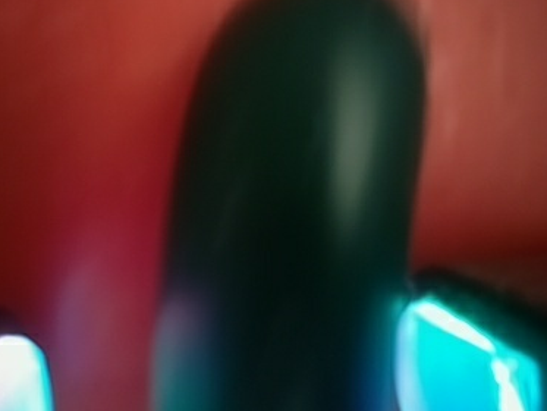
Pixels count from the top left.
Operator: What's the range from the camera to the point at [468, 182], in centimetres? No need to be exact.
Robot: 7 centimetres, roughly.
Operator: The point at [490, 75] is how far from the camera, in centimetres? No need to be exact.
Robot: The point at [490, 75] sits about 8 centimetres away.
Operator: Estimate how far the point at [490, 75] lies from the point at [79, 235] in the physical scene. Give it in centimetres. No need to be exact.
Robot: Estimated: 7 centimetres.
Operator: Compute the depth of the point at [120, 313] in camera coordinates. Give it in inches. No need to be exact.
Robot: Depth: 3 inches.
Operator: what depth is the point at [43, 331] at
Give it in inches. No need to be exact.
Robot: Depth: 3 inches.
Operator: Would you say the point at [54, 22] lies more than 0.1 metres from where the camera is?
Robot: No
